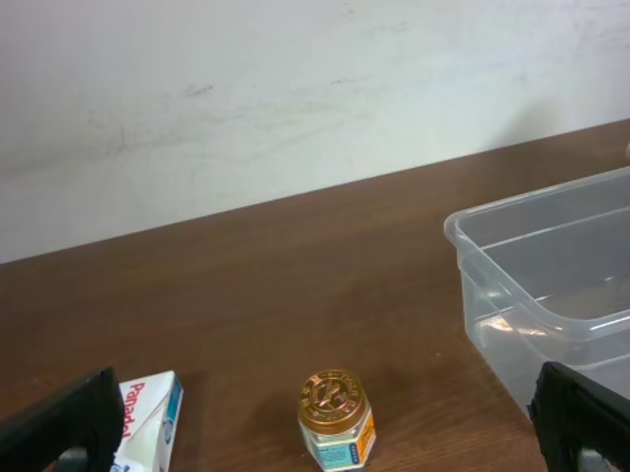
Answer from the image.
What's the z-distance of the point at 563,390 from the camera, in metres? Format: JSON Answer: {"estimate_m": 0.082}
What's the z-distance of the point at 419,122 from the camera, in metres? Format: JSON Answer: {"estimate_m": 0.614}
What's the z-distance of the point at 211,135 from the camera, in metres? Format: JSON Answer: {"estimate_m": 0.583}
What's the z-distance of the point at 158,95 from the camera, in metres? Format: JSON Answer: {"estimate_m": 0.550}
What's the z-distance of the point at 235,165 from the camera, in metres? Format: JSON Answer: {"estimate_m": 0.606}
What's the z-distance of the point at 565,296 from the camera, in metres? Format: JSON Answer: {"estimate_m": 0.338}
